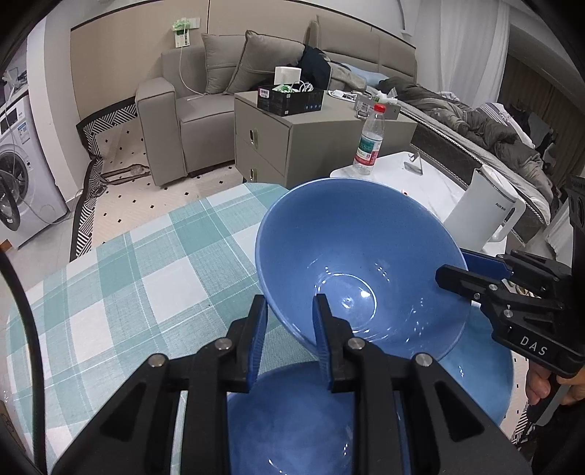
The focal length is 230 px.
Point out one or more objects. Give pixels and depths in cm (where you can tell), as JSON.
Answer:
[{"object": "grey sofa", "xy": [205, 99], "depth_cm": 107.7}, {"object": "green-and-white checked tablecloth", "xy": [139, 278], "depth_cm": 25.9}, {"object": "water bottle", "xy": [369, 141]}]

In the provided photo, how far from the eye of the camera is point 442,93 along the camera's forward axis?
1301mm

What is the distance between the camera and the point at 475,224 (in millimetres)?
432

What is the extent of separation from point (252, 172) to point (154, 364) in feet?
2.884

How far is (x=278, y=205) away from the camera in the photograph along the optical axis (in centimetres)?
16.3

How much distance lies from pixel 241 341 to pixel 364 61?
2583 mm

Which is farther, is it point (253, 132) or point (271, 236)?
point (253, 132)

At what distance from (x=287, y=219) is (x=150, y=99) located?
0.967 m

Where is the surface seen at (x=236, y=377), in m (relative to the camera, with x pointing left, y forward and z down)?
(0.019, 0.065, 0.046)

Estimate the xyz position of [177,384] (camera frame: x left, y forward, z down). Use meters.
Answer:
(0.042, 0.062, 0.052)

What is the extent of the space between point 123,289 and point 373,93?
1820mm

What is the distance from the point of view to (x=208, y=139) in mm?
990

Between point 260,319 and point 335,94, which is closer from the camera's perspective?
point 260,319

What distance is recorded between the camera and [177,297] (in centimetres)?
25.2

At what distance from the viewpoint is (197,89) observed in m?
1.184

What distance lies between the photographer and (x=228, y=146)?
3.575 ft

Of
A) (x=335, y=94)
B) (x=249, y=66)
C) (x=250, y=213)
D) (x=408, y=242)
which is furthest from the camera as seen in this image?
(x=249, y=66)

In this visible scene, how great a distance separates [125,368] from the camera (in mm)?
179
